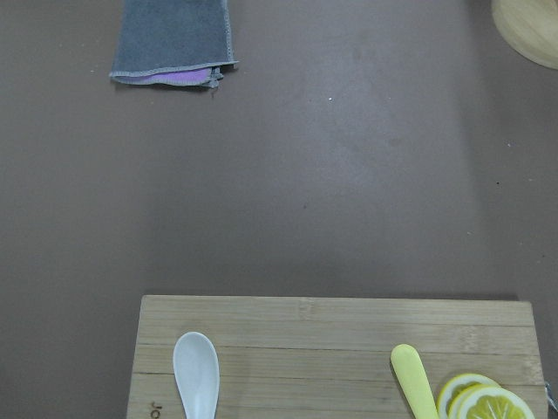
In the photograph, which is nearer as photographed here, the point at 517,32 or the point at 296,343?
the point at 296,343

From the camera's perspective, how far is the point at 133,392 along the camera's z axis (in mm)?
327

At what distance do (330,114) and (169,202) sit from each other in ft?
0.611

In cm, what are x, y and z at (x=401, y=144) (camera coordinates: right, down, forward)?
(12.1, -6.4, 40.4)

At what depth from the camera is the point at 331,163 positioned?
0.401 m

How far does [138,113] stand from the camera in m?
0.431

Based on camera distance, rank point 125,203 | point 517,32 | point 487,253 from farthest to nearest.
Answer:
point 517,32
point 125,203
point 487,253

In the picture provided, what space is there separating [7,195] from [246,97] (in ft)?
0.865

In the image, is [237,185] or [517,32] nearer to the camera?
[237,185]

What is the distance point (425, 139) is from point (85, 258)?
35.2 centimetres

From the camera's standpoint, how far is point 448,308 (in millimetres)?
334

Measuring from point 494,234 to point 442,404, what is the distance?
0.520 feet

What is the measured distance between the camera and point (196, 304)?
1.141ft

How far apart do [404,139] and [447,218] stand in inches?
3.53

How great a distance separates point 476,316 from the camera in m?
0.331

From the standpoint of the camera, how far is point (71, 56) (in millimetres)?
460

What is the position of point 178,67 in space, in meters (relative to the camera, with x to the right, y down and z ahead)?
(-0.110, -0.152, 0.437)

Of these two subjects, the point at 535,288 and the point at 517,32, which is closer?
the point at 535,288

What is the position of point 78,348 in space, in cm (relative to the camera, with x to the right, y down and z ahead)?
(-17.9, 12.4, 35.6)

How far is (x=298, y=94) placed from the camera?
0.429 metres

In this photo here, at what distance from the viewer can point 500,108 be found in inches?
16.15

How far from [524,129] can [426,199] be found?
127 mm

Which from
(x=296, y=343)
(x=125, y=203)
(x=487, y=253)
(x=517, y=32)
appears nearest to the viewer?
(x=296, y=343)
